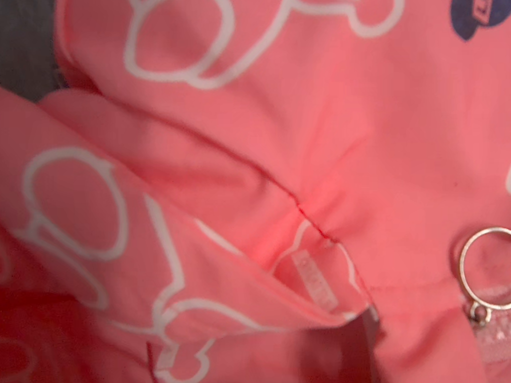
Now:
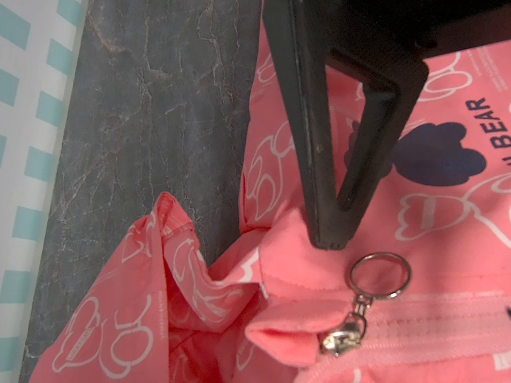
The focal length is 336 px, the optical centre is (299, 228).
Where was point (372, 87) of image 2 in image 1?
moved
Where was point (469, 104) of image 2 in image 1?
out of view
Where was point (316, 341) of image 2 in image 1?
moved
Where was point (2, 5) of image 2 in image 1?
out of view
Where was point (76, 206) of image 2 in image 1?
out of view
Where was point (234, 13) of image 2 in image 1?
out of view
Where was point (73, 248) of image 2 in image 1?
out of view
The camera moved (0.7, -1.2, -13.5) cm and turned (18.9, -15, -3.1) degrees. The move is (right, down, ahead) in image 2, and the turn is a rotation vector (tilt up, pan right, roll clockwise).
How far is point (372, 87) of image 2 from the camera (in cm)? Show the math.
Same point in image 1: it moved, so can't triangulate
Estimated depth ≈ 12.2 cm
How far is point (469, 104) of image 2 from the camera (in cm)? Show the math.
Same point in image 1: out of view, so can't triangulate
Estimated depth ≈ 18.1 cm
